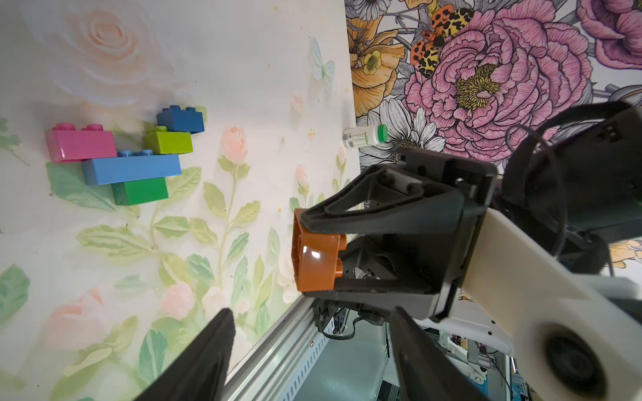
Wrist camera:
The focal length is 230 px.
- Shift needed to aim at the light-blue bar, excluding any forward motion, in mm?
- left by 153 mm / up by 20 mm
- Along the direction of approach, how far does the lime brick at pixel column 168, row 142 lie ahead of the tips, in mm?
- 151 mm
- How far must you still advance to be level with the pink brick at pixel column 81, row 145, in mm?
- 100 mm
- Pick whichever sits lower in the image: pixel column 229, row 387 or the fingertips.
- pixel column 229, row 387
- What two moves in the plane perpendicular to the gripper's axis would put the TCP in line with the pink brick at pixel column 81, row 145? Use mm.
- left by 170 mm / up by 43 mm
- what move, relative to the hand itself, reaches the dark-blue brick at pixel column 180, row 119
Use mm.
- left by 133 mm / up by 49 mm / forward by 170 mm
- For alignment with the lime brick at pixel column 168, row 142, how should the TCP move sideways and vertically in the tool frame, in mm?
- left by 139 mm / up by 32 mm
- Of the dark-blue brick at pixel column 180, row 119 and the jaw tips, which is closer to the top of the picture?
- the dark-blue brick at pixel column 180, row 119
